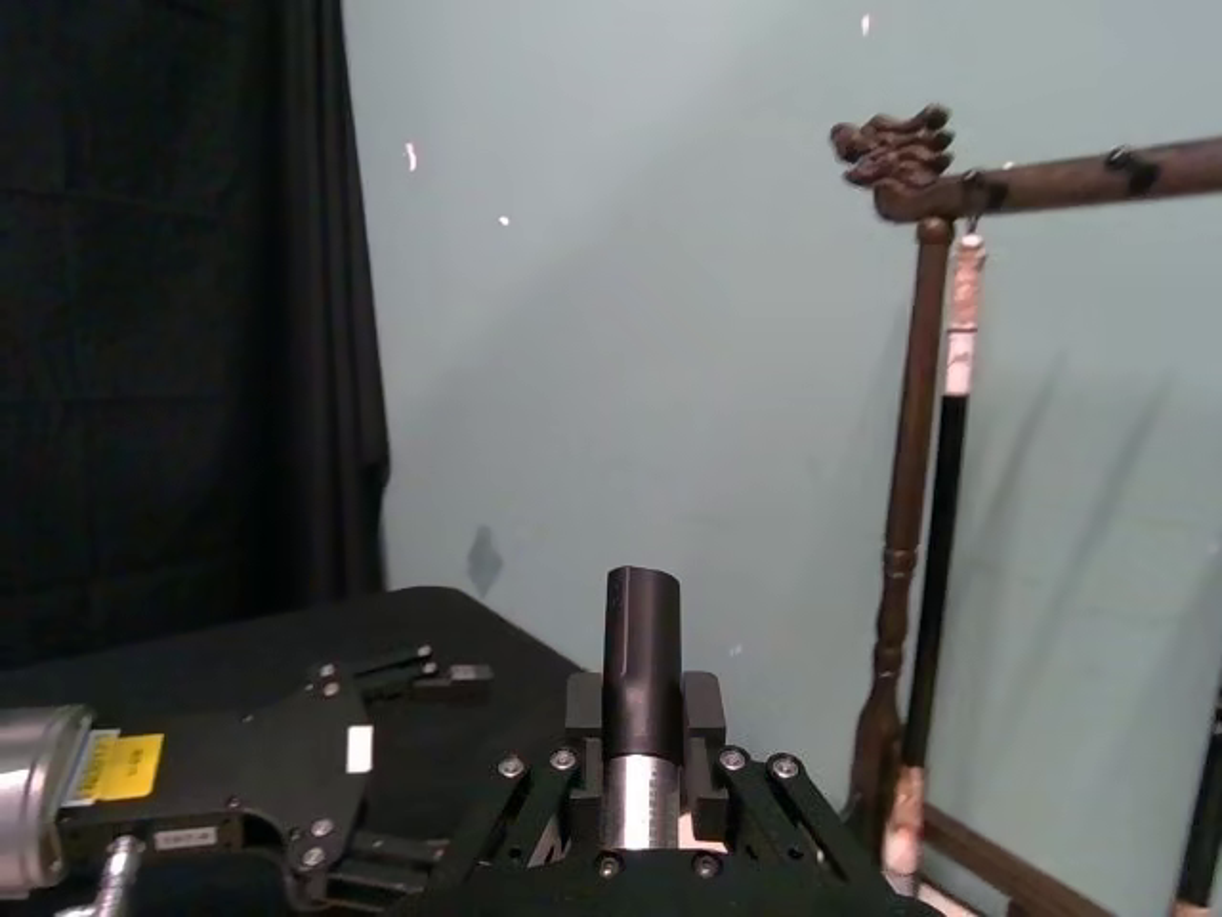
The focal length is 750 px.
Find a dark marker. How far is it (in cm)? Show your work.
Location: (644, 715)
Opposite edges: (602, 708), (682, 709)
Size in the image = sqrt((682 - 602)^2 + (709 - 708)^2) = 80 px
Physical size: about 1.7 cm
Distance = focal length * physical size / size in the image = 750 * 1.7 / 80 = 15.9 cm
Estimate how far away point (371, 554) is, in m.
0.915
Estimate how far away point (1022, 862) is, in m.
0.362
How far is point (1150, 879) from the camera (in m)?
0.329
